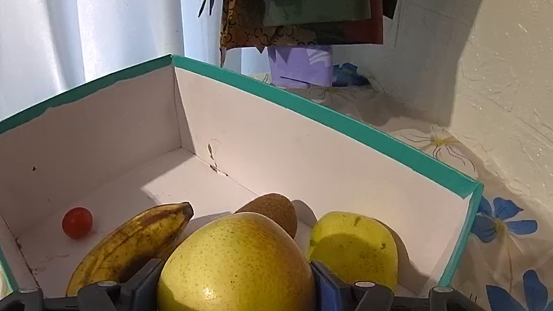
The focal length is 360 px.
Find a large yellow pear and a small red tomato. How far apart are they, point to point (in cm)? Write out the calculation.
Large yellow pear: at (235, 290), depth ≈ 9.9 cm
Small red tomato: at (77, 221), depth ≈ 27.6 cm
Offset in the image plane ≈ 13.0 cm
Depth offset = 27.6 − 9.9 = 17.7 cm
Distance = √(offset in the image plane² + depth offset²) = √(13.0² + 17.7²) = 22.0 cm
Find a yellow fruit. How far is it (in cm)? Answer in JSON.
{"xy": [355, 252], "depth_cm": 20.4}
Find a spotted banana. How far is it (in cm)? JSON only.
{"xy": [130, 242], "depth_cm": 23.6}
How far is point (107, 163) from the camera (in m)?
0.328
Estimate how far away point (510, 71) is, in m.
0.287
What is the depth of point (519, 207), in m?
0.293
